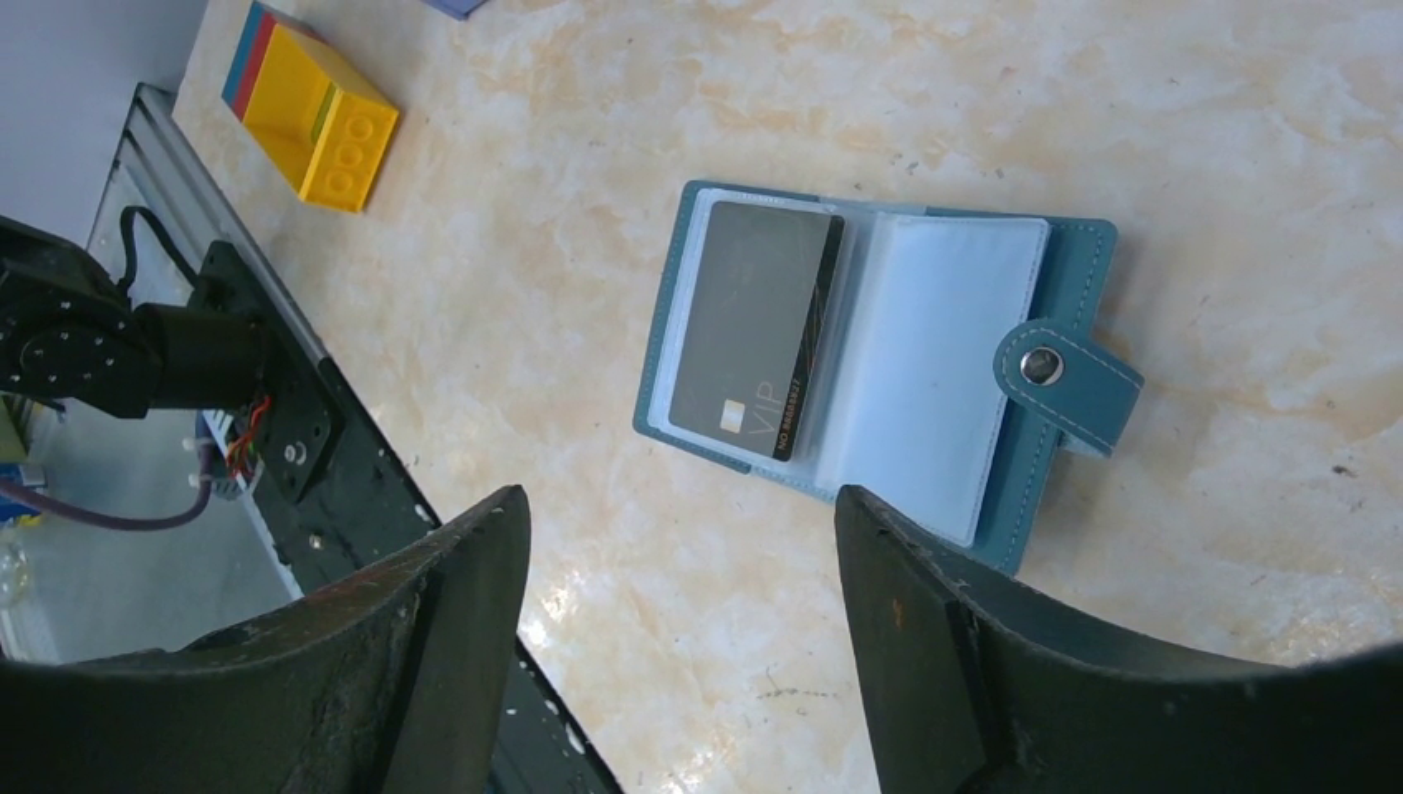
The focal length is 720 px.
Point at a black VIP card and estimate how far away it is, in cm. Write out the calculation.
Pixel: (766, 265)
Edge pixels: (727, 441), (779, 209)
Apparent span = sqrt((779 - 727)^2 + (441 - 209)^2) = 238 px
Actual span: about 8.5 cm
Distance from the camera = focal length * actual span / apparent span = 720 * 8.5 / 238 = 25.7 cm
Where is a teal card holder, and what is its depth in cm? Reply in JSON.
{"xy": [1064, 387], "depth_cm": 17.5}
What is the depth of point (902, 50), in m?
0.242
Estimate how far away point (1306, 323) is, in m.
0.183
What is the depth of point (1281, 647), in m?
0.185
